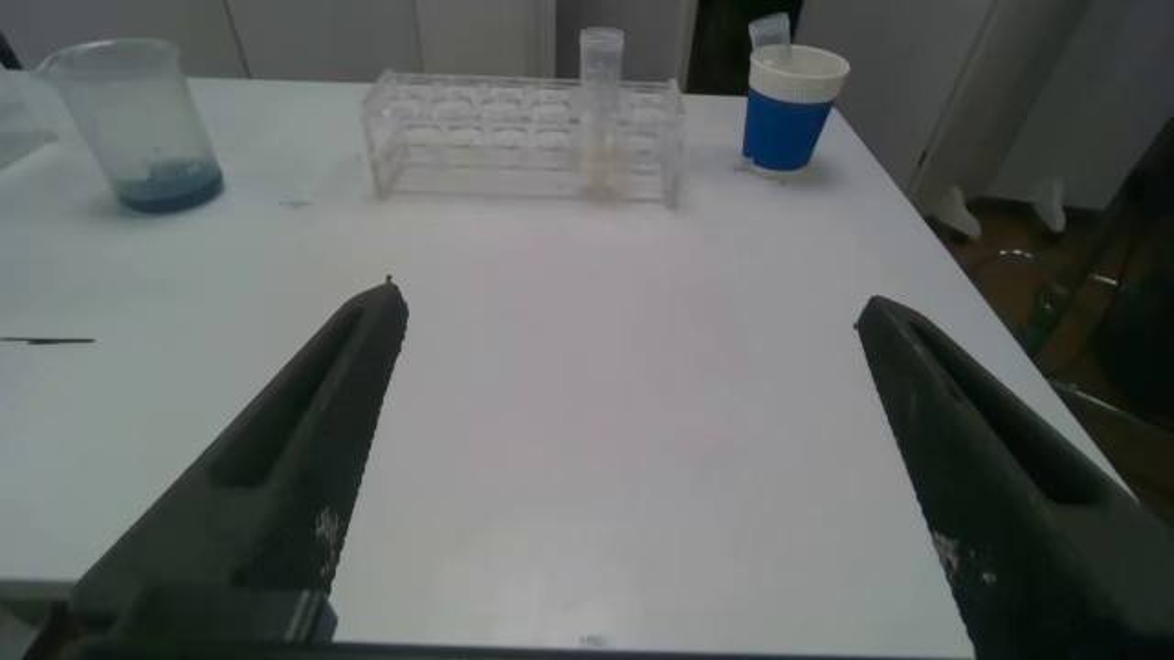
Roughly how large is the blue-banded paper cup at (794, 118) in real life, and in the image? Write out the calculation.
True size ≈ 10.2 cm
Opposite edges: (790, 169), (801, 47)
Size in pixels = √((801 − 790)² + (169 − 47)²) = 122 px
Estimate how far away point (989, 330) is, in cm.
37.1
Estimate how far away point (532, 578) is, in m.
0.250
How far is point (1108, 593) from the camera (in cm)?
6.2
